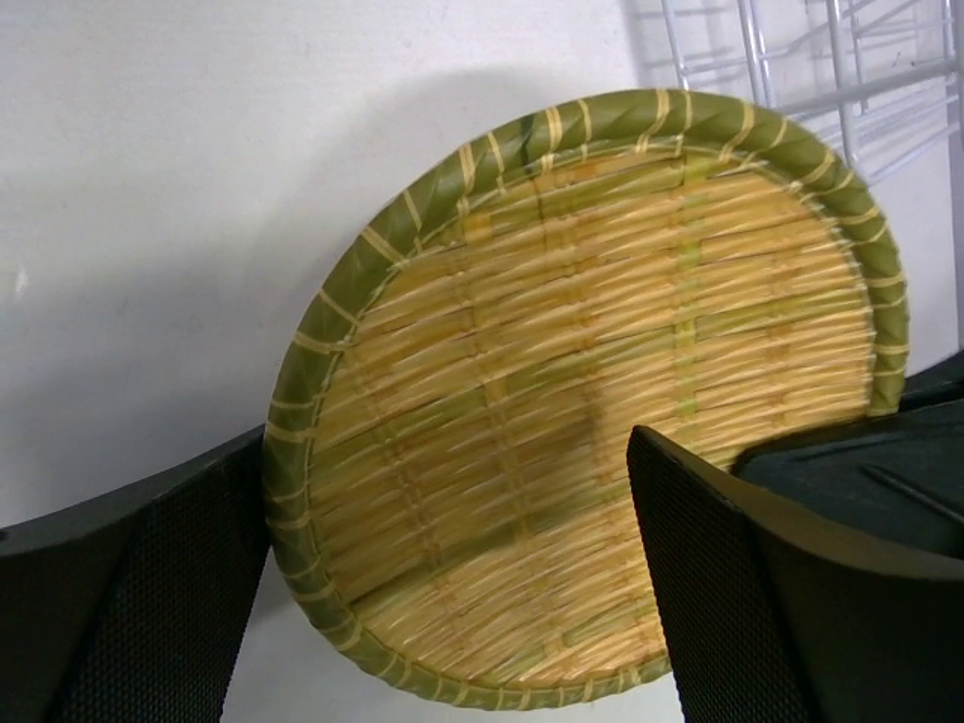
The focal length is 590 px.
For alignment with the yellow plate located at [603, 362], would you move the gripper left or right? right
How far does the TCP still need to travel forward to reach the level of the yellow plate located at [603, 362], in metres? 0.009
